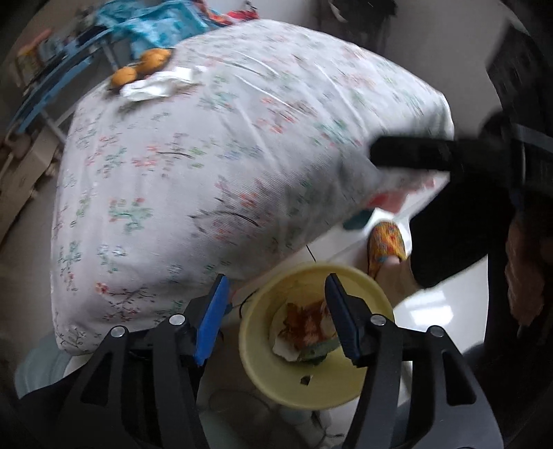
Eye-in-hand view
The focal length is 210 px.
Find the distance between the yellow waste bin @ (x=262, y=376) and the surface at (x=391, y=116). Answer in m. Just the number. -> 0.344
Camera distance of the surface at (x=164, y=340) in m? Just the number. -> 0.061
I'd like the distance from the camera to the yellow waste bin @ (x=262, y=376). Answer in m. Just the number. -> 0.234
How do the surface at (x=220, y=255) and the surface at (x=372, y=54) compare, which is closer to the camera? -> surface at (x=220, y=255)
